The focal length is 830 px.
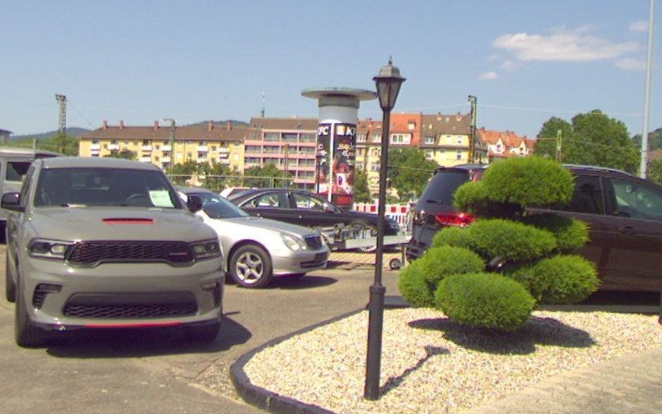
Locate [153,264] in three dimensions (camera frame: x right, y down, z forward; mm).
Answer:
(-1535, 481, 7038)

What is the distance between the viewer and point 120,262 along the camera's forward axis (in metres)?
6.95

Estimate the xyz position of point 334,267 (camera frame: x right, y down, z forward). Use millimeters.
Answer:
(31, 1087, 15504)

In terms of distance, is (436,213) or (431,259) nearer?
(431,259)

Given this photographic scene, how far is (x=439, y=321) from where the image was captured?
27.6 ft

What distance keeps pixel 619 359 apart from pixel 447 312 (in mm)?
1529

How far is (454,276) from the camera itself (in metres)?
7.46

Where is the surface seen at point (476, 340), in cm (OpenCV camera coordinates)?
(126, 114, 762)

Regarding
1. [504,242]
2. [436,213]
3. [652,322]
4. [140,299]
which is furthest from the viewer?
[436,213]

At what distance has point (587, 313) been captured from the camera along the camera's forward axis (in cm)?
982

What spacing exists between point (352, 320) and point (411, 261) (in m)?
1.03

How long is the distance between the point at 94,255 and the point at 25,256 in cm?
63

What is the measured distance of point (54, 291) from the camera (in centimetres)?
682

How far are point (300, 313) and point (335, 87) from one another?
1600 cm

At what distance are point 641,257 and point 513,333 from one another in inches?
119

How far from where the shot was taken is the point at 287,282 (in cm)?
1315

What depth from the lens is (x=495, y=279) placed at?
732 centimetres

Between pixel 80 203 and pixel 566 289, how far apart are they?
179 inches

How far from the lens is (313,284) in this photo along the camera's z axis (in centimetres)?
1284

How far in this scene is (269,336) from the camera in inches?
326

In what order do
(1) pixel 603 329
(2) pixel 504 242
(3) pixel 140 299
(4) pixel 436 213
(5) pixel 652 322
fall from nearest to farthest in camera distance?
(3) pixel 140 299, (2) pixel 504 242, (1) pixel 603 329, (5) pixel 652 322, (4) pixel 436 213

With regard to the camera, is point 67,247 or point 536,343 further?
point 536,343

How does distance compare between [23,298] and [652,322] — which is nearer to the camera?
[23,298]
